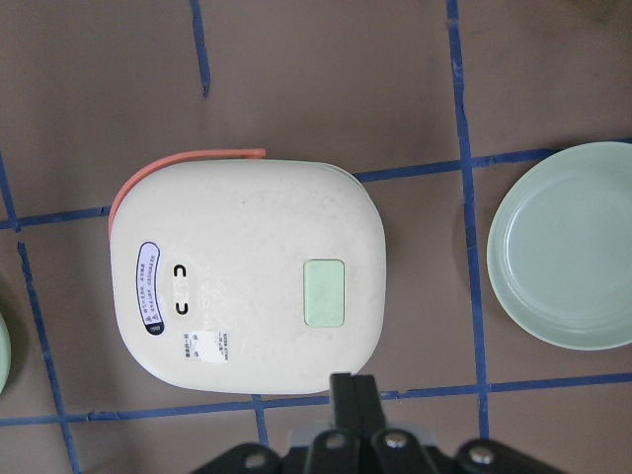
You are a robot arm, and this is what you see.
Report the depth value at the pale green button at x=323, y=276. (Unit: cm) Just the number.
Answer:
29.0
What's the end-to-end length of the pale green button at x=323, y=276? (Unit: cm) Just the number.
Answer:
4.4
Width across the pale green button at x=323, y=276, please. (Unit: cm) Just the number.
Answer:
2.5
